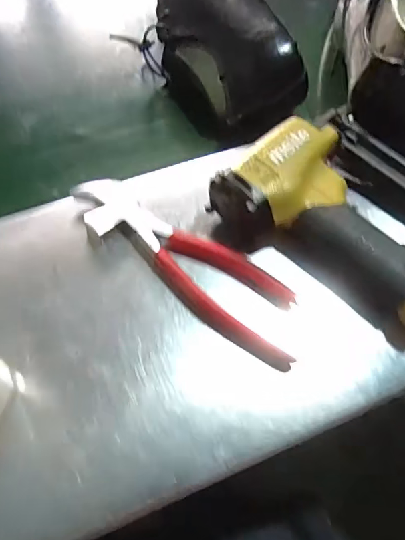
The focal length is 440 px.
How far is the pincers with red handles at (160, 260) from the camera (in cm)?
30.4
